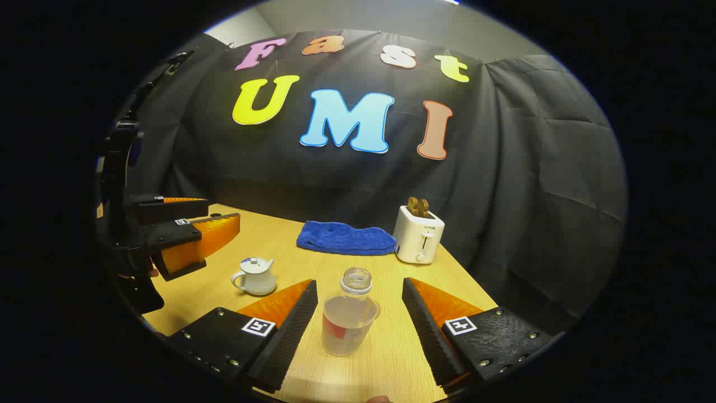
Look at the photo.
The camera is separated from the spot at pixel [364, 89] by 58.2 centimeters.
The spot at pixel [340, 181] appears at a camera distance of 65.6 centimeters.
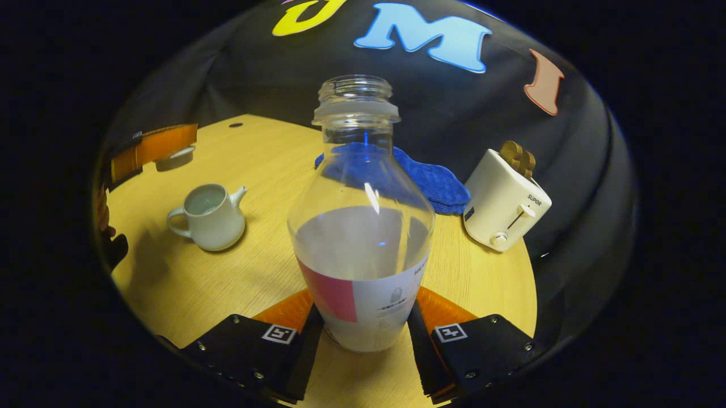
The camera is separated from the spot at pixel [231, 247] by 18.0 centimeters.
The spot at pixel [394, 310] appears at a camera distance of 7.4 centimeters.
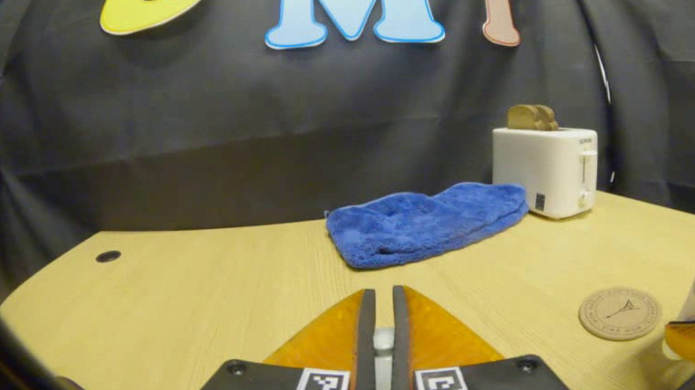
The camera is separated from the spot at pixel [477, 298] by 27.2 centimeters.
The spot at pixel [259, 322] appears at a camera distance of 27.5 centimeters.
